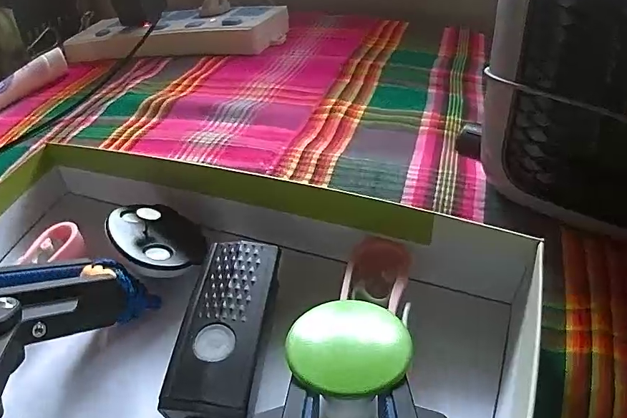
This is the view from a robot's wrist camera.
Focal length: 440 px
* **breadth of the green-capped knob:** 32 mm
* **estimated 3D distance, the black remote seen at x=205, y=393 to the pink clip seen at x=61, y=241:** 114 mm
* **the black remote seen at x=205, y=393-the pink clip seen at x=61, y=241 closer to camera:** the black remote
